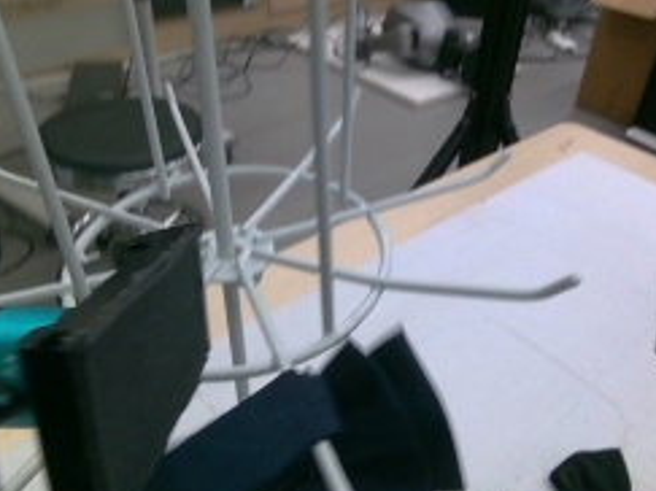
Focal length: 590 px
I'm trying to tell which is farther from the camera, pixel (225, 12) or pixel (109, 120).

The farther one is pixel (225, 12).

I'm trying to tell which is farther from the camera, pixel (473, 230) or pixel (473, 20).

The farther one is pixel (473, 20).

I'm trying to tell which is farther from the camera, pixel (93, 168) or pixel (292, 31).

The farther one is pixel (292, 31).

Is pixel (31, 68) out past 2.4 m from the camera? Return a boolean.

false

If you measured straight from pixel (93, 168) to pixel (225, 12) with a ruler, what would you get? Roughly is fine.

I'd say 1.9 m.

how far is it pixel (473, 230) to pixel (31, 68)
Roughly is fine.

roughly 1.5 m

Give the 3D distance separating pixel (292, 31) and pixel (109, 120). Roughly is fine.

My estimate is 1.9 m.

